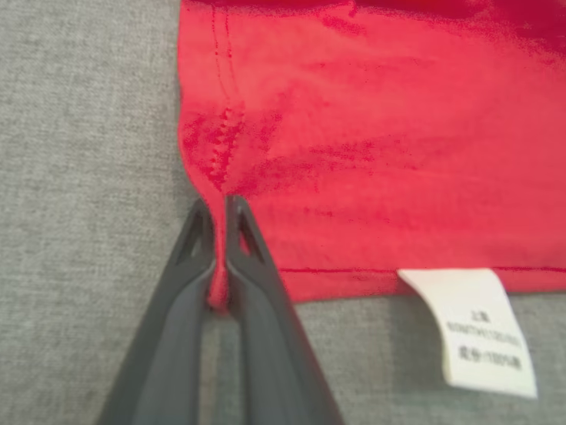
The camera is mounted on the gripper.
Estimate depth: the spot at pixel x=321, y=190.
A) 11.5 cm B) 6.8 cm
A
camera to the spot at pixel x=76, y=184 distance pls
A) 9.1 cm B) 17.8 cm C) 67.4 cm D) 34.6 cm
A
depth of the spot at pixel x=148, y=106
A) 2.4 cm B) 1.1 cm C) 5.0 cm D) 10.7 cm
D
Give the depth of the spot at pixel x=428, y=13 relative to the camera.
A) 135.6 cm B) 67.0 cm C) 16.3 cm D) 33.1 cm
C
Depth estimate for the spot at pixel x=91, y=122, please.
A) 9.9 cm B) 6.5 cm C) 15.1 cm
A
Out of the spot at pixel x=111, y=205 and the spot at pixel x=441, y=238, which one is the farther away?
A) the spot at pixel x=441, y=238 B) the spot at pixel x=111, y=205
A
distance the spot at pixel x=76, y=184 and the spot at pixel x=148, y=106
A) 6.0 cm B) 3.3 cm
B
